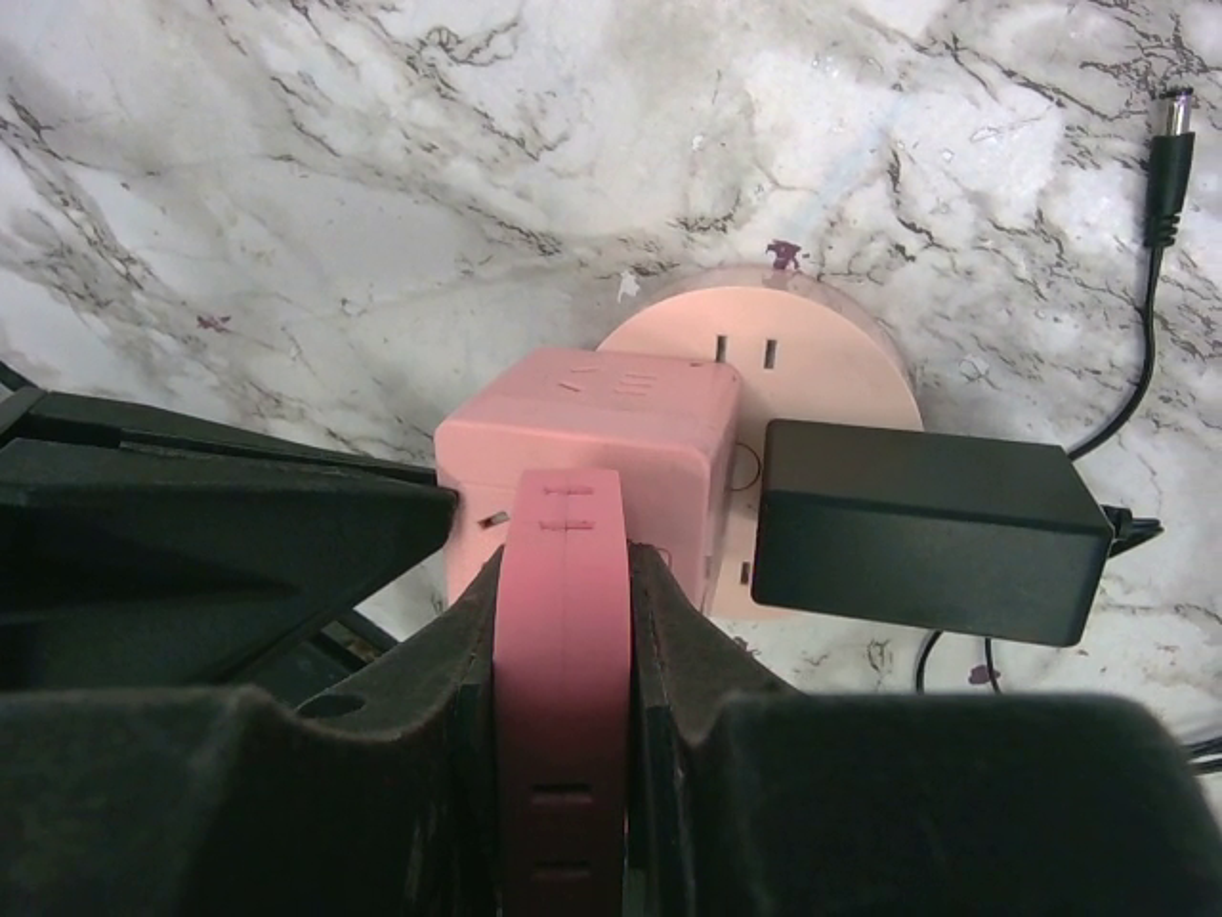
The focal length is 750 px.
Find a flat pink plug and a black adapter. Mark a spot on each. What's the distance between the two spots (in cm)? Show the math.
Flat pink plug: at (560, 631), depth ≈ 9.6 cm
Black adapter: at (927, 526), depth ≈ 15.4 cm
Difference in the image plane ≈ 7.2 cm
Depth difference = 15.4 - 9.6 = 5.8 cm
Distance = √(difference in the image plane² + depth difference²) = √(7.2² + 5.8²) = 9.2 cm
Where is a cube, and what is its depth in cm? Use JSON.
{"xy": [592, 430], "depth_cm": 15.1}
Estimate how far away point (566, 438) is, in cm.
15.0
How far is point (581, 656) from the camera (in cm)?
9.4
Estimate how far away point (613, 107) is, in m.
0.206
